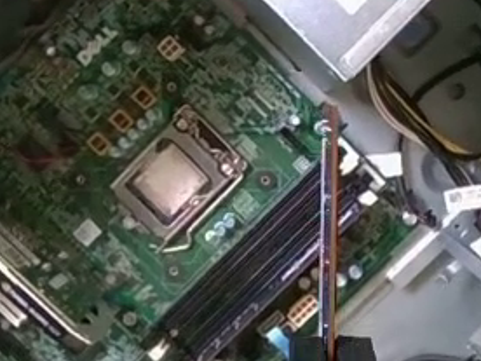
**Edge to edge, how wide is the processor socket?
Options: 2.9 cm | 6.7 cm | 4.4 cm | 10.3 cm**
6.7 cm

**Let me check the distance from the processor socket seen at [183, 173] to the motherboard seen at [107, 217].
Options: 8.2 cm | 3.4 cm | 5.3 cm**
5.3 cm

